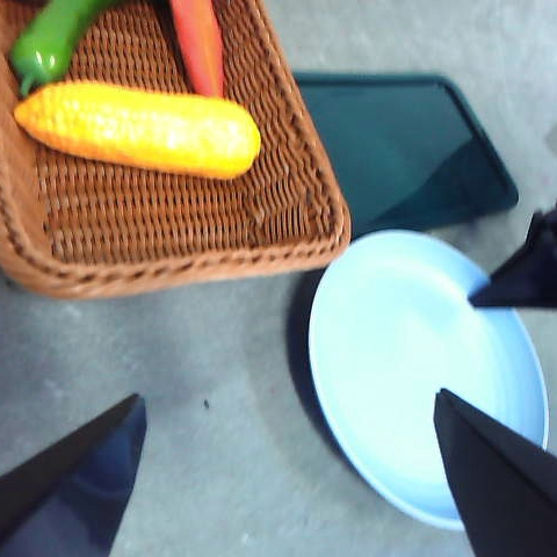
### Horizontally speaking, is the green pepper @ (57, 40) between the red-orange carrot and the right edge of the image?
no

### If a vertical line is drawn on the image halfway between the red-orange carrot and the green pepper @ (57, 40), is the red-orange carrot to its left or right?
right

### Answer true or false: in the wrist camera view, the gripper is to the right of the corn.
true

